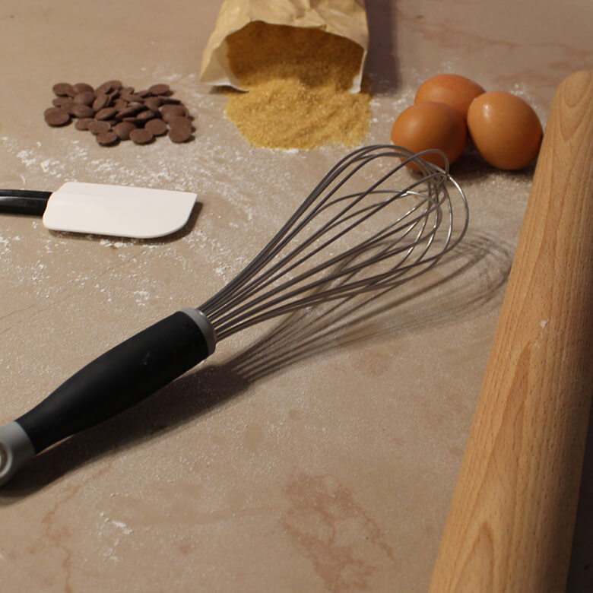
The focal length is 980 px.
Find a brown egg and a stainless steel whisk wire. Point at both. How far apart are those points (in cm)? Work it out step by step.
Brown egg: at (504, 130), depth: about 62.5 cm
Stainless steel whisk wire: at (344, 265), depth: about 58.8 cm
Difference in the image plane: about 13.6 cm
Depth difference = 62.5 - 58.8 = 3.7 cm
Straight-line distance = sqrt(difference in the image plane^2 + depth difference^2) = sqrt(13.6^2 + 3.7^2) = 14.1 cm
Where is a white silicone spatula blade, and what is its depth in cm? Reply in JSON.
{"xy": [117, 210], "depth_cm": 60.0}
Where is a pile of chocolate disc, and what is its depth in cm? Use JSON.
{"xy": [121, 112], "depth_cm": 68.2}
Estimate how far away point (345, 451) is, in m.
0.50
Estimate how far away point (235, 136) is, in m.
0.68
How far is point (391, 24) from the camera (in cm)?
83.2
